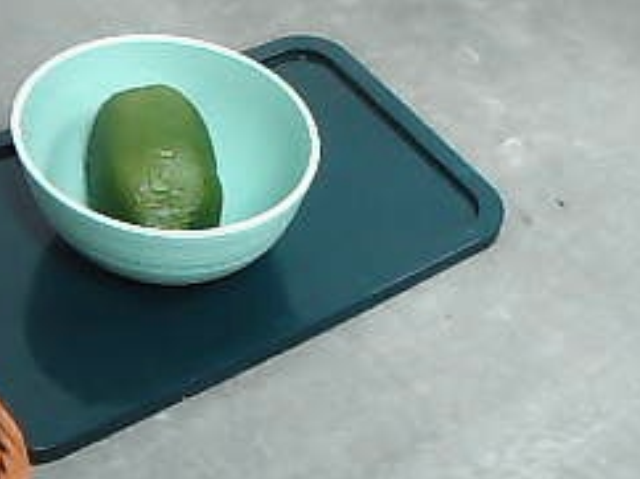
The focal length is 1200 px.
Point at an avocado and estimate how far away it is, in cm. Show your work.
Pixel: (149, 162)
Edge pixels: (85, 157), (212, 157)
Apparent size = 212 - 85 = 127 px
True size ~ 5.1 cm
Depth = focal length * true size / apparent size = 1200 * 5.1 / 127 = 48.2 cm
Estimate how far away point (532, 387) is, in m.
0.513
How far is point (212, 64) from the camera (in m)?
0.522
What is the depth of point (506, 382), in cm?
51.3
